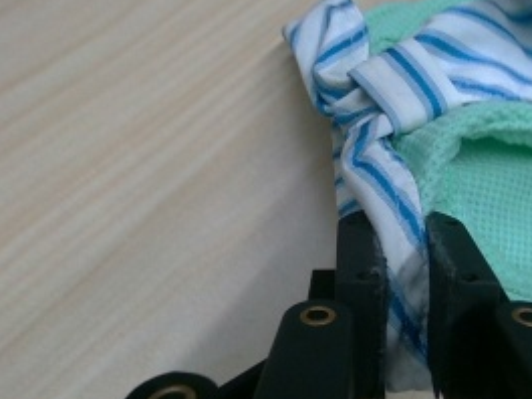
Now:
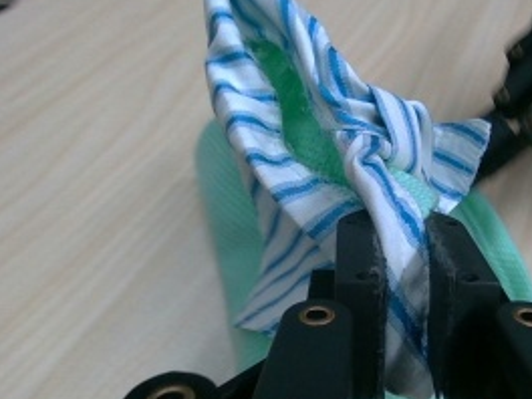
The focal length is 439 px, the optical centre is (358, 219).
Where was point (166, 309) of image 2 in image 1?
[256, 194]
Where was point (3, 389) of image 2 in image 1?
[64, 253]
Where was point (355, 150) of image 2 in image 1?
moved
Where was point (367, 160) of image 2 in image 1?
moved
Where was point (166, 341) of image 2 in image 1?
[252, 233]
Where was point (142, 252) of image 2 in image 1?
[233, 122]
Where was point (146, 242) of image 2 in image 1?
[238, 110]
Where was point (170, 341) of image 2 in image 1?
[257, 234]
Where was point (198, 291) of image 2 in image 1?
[296, 179]
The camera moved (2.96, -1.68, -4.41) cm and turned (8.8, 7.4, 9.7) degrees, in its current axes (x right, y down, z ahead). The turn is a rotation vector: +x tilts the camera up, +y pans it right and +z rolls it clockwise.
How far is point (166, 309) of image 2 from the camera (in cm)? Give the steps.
In image 1: (256, 194)
Lens distortion: small
Without the rotation = (256, 194) rotated by (-8.8, -7.4, -9.7) degrees = (196, 285)
Parallax in x = 196 - 166 = 30 px
Pixels from centre = 196 - 358 = -162 px
Depth = (focal length * move right - pixels from centre * move ahead) / parallax = (439 * 2.96 - (-162) * (-4.41)) / 30 = (1299.44 - 714.42) / 30 = 585.02 / 30 = 19.5 cm
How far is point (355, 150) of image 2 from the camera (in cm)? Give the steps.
In image 1: it moved, so can't triangulate
Depth by eye: about 10.4 cm
